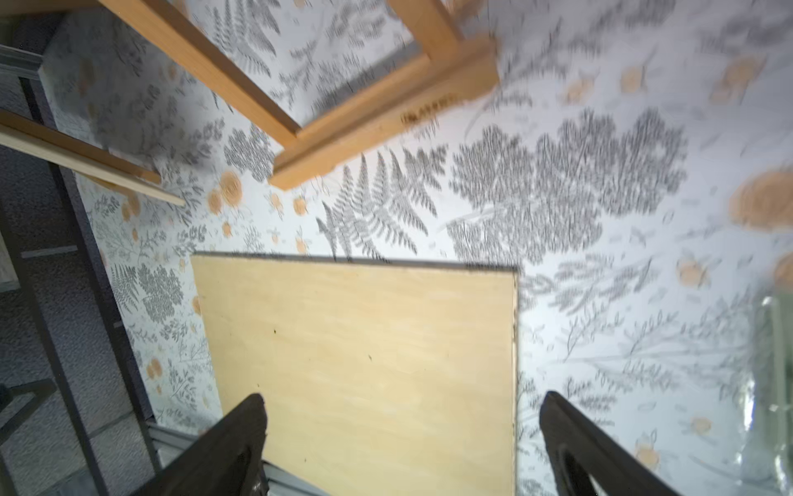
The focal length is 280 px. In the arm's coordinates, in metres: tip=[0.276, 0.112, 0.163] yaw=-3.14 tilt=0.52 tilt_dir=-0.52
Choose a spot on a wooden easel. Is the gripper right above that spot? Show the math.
Wooden easel: pixel (452, 73)
Where the gripper would land: (483, 281)
Error right in the picture ≈ -0.019 m
Error up in the picture ≈ 0.132 m
Picture right, in the arm's axes = (cos(yaw), sin(yaw)) = (cos(-3.14), sin(-3.14)) = (-1.000, -0.002)
Picture up, in the arm's axes = (-sin(yaw), cos(yaw)) = (0.002, -1.000)
Move = error right * picture right + error up * picture up = -0.019 * (-1.000, -0.002) + 0.132 * (0.002, -1.000) = (0.019, -0.132) m
New position = tip + move = (0.276, 0.112) + (0.019, -0.132) = (0.295, -0.020) m
Length of the move = sqrt(0.019^2 + (-0.132)^2) = 0.133 m
Lined up (within 0.02 m)? 0.133 >= 0.02, so no
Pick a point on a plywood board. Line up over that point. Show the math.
Plywood board: pixel (373, 352)
Where the gripper would land: (483, 281)
Error right in the picture ≈ -0.105 m
Error up in the picture ≈ -0.088 m
Picture right, in the arm's axes = (cos(yaw), sin(yaw)) = (cos(-3.14), sin(-3.14)) = (-1.000, -0.002)
Picture up, in the arm's axes = (-sin(yaw), cos(yaw)) = (0.002, -1.000)
Move = error right * picture right + error up * picture up = -0.105 * (-1.000, -0.002) + (-0.088) * (0.002, -1.000) = (0.105, 0.088) m
New position = tip + move = (0.276, 0.112) + (0.105, 0.088) = (0.381, 0.200) m
Length of the move = sqrt(0.105^2 + 0.088^2) = 0.137 m
Lined up before the move (within 0.02 m)? 0.137 >= 0.02, so no
